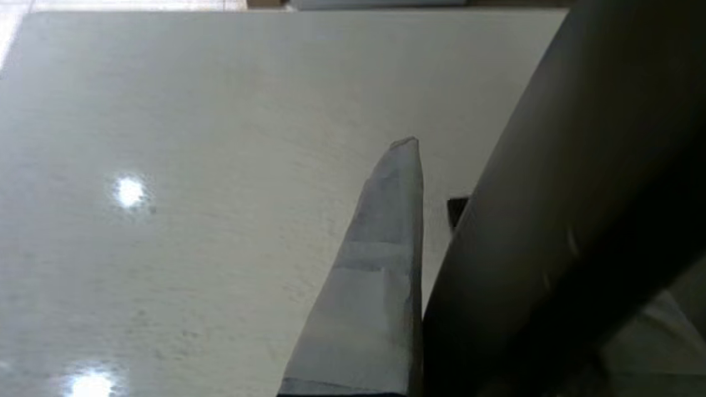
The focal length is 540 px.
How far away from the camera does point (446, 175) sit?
45.8 cm

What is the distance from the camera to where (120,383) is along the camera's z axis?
14.46 inches

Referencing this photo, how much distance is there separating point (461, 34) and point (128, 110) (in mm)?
334

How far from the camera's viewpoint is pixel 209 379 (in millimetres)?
366

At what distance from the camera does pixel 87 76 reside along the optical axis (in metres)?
0.535

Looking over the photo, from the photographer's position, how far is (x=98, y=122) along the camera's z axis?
1.642ft

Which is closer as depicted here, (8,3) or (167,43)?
(167,43)

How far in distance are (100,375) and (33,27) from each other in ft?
1.247

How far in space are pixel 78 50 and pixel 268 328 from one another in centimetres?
35.4

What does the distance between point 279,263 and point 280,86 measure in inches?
7.52

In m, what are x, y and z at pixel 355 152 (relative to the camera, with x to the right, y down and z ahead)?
(0.003, -0.040, 0.475)

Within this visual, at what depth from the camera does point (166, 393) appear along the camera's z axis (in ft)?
1.189

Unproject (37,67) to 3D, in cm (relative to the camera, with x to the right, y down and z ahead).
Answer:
(-29.0, -12.3, 54.2)

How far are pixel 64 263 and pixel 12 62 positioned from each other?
24.4 cm

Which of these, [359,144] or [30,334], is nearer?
[30,334]

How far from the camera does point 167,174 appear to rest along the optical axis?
465 millimetres

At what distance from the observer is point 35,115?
0.507 metres

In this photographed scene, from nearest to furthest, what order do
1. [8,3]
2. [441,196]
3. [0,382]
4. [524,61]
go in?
[0,382], [441,196], [524,61], [8,3]

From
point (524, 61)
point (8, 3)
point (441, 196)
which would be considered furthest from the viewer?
point (8, 3)

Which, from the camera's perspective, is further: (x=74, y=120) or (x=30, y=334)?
(x=74, y=120)

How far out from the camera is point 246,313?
392mm

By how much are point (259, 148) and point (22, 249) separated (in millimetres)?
185

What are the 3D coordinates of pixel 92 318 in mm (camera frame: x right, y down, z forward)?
(-174, 81, 394)
